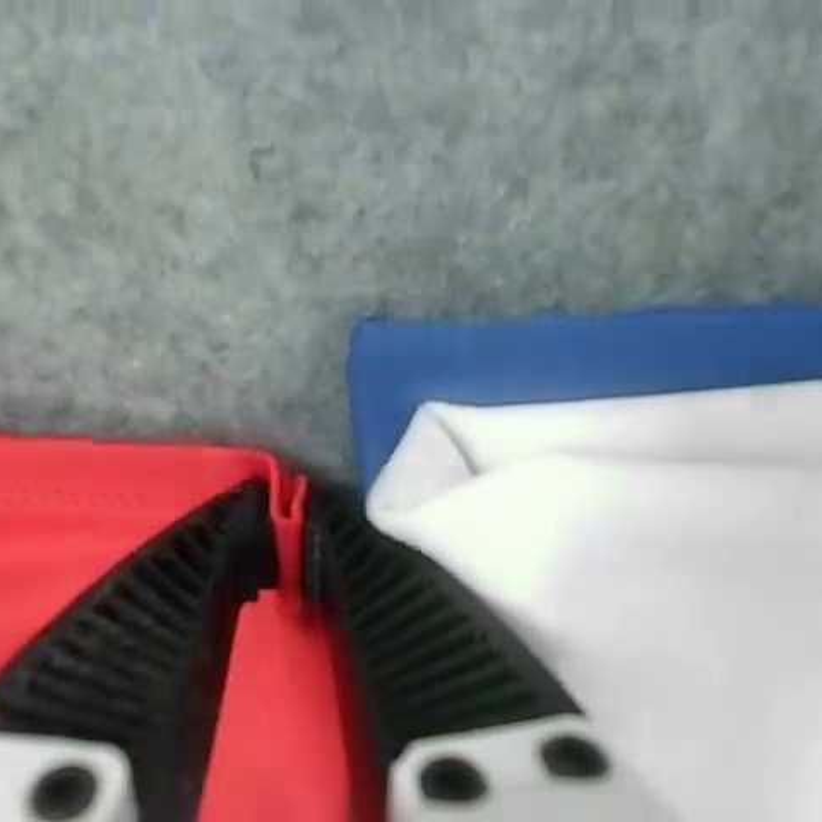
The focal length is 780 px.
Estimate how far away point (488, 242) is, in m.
0.108
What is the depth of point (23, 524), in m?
0.119
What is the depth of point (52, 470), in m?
0.116
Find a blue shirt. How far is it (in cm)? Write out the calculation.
Position in the image: (562, 351)
Opposite edges: (349, 408), (819, 305)
Size in pixels = sqrt((819 - 349)^2 + (408 - 305)^2) = 481 px
Physical size ≈ 6.2 cm
Depth = focal length * physical size / size in pixels = 780 * 6.2 / 481 = 10.1 cm
